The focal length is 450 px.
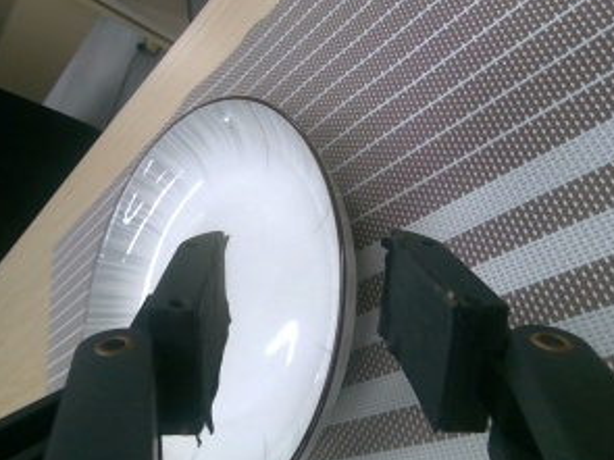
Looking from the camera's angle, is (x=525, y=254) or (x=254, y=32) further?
(x=254, y=32)

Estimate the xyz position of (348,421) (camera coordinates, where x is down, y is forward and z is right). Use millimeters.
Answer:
(69, 165, 15)

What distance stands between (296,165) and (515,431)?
0.138 meters

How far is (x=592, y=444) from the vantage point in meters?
0.051

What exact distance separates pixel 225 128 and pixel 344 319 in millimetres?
118

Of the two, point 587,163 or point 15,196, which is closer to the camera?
point 587,163

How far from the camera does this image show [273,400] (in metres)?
0.188

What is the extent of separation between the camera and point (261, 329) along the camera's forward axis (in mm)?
203

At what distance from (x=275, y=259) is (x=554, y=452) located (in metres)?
0.158

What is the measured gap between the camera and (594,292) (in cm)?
12.6

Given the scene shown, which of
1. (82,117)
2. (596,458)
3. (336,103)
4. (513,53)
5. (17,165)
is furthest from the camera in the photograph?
(82,117)

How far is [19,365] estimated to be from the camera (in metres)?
0.407

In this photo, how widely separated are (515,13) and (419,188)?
0.213 ft

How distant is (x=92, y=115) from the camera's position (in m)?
1.625

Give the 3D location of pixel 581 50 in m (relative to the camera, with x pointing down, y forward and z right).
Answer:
(-0.053, 0.141, 0.080)

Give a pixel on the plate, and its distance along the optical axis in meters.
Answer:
(242, 211), 0.222 meters

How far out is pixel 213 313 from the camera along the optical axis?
0.287ft

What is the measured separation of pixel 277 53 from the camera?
9.36 inches
